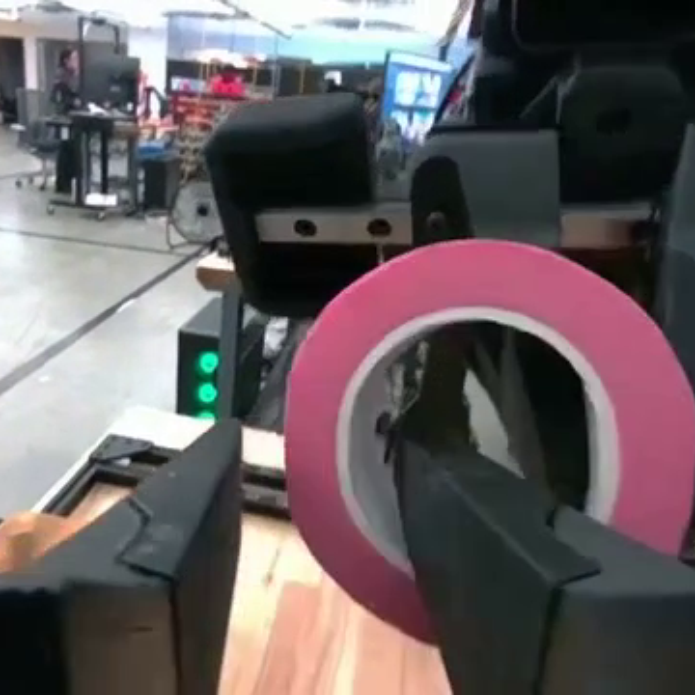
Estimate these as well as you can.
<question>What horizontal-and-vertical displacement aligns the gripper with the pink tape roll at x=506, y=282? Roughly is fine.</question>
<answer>24 millimetres to the right; 35 millimetres up.</answer>
